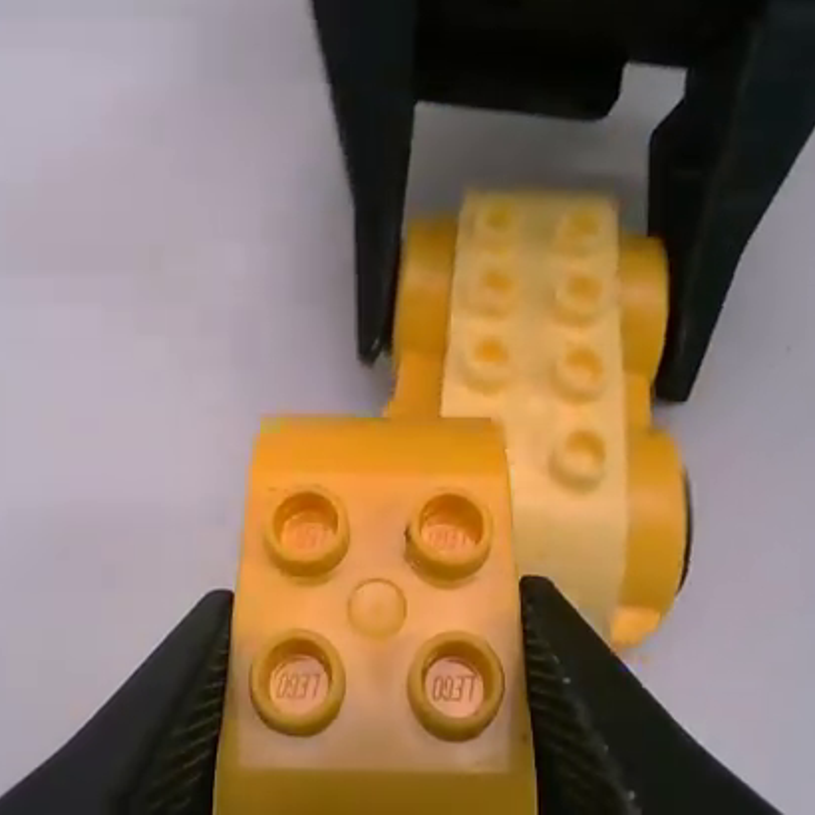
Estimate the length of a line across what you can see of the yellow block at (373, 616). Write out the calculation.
Real span ≈ 3.2 cm
Opposite edges: (233, 616), (519, 616)
Span in pixels = 519 − 233 = 286 px
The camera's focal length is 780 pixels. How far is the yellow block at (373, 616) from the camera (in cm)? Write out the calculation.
Distance from the camera = focal length × real span ÷ span in pixels = 780 × 3.2 ÷ 286 = 8.7 cm
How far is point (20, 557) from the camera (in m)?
0.173
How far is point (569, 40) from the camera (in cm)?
16.7
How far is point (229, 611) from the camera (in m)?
0.085
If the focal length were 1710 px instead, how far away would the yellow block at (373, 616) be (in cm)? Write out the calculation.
Distance from the camera = focal length × real span ÷ span in pixels = 1710 × 3.2 ÷ 286 = 19.1 cm
